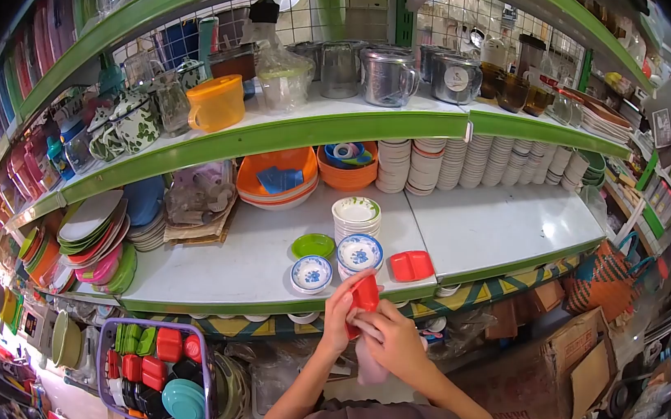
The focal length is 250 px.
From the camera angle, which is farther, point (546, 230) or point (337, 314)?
point (546, 230)

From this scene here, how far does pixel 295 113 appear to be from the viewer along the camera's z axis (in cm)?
36.0

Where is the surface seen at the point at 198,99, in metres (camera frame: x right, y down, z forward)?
(-0.199, -0.163, 0.303)

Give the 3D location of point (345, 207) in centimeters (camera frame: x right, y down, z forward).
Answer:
(2.2, -0.3, 54.0)

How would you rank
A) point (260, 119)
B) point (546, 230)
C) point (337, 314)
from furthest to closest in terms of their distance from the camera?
point (546, 230)
point (260, 119)
point (337, 314)

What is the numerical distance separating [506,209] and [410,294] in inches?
17.85

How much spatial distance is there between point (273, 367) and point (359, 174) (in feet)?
2.209

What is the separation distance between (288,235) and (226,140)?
0.349m

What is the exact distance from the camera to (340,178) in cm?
68.9

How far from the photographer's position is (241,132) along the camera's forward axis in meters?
0.341

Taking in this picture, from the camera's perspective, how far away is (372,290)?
395 millimetres

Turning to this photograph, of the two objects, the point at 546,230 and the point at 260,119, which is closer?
the point at 260,119

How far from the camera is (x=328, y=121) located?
327mm

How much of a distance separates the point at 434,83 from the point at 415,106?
7.6 cm

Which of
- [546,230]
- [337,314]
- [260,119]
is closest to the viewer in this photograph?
[337,314]

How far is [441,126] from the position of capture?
341 mm

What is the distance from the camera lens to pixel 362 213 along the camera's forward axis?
21.06 inches

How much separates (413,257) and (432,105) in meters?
0.352

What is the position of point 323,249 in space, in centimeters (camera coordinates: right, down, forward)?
(-2.8, 9.5, 59.2)

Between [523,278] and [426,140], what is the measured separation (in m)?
0.570

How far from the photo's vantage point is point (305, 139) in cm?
35.8

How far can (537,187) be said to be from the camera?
76.3 centimetres
